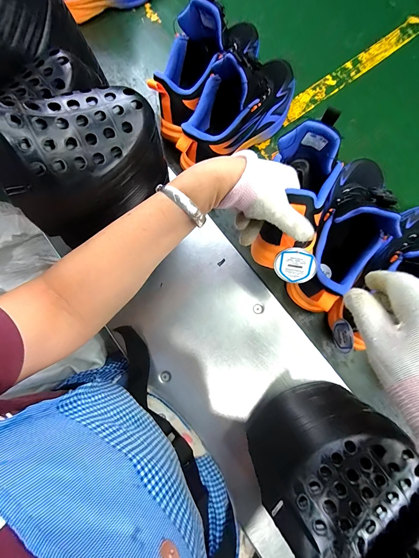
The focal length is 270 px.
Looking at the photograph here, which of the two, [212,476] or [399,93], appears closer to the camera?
[212,476]

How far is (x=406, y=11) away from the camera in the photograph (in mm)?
559

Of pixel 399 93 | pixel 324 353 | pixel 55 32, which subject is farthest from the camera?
pixel 399 93

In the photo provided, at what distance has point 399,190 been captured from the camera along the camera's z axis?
465 millimetres

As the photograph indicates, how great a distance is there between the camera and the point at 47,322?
0.237m

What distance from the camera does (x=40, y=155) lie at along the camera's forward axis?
0.228m

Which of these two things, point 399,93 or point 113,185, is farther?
point 399,93

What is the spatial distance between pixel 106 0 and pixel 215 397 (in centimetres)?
78.7

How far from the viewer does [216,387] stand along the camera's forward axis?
400 millimetres

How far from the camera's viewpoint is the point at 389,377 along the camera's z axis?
175 millimetres

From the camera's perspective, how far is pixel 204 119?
0.435 metres

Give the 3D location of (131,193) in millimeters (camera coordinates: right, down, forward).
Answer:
(-86, -95, 298)

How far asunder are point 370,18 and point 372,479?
31.70 inches

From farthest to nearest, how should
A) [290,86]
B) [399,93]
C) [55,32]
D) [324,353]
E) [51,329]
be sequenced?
[399,93], [290,86], [324,353], [55,32], [51,329]

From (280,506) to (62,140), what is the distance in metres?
0.383

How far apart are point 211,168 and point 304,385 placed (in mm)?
326

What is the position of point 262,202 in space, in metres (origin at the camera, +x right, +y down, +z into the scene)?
(0.050, -0.072, 0.253)

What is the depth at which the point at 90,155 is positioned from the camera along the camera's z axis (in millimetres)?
248

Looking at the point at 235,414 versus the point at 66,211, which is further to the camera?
the point at 235,414

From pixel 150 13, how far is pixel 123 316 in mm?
629

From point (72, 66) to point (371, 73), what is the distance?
1.828 ft

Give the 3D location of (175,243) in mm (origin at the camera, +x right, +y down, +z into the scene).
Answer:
(-36, -38, 285)

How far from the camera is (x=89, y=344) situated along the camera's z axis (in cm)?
44.8
